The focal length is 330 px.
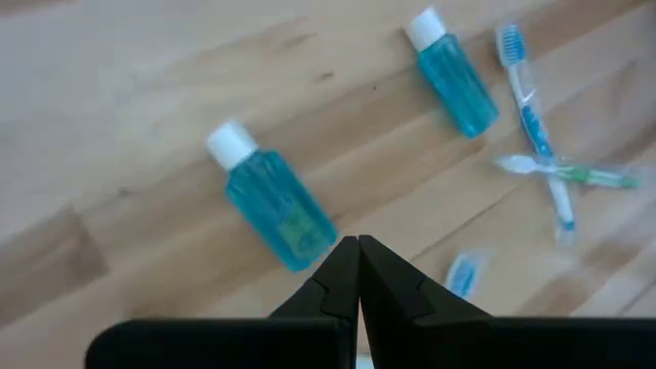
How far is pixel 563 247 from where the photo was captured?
0.29 metres

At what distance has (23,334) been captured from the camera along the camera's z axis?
0.16 m

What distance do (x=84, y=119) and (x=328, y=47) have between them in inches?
5.57

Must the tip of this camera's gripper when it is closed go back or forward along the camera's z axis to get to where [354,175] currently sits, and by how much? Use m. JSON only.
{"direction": "forward", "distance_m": 0.110}

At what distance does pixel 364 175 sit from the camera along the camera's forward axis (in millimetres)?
221

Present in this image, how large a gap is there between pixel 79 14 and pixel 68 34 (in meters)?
0.01

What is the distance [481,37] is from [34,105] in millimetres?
285

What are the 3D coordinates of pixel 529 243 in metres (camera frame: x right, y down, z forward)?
(0.167, 0.047, 0.276)

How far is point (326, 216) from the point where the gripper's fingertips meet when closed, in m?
0.09

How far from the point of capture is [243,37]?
0.19 meters

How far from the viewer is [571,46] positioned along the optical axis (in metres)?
0.29

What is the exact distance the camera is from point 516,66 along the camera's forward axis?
0.26 metres

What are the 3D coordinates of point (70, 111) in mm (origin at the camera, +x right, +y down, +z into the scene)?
(-130, -38, 164)

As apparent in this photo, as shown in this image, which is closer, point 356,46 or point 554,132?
point 356,46

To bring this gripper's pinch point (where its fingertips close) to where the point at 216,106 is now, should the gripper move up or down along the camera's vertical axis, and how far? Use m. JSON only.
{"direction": "up", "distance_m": 0.065}

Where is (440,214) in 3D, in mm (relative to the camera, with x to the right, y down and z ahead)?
(81, 20, 244)

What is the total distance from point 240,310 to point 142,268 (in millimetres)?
59

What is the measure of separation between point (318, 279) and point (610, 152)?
358 millimetres

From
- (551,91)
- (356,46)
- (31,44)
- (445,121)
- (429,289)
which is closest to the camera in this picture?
(429,289)

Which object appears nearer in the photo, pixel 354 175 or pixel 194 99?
pixel 194 99

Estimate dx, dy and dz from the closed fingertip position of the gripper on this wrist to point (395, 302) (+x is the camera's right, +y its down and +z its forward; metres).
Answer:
(0.003, 0.004, -0.043)

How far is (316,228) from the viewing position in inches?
7.48

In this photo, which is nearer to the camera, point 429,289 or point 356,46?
point 429,289

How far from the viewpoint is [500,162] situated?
0.852 ft

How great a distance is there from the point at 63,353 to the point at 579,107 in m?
0.41

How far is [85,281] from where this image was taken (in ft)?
0.55

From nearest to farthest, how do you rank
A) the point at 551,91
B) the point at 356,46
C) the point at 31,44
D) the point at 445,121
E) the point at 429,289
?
the point at 429,289 < the point at 31,44 < the point at 356,46 < the point at 445,121 < the point at 551,91
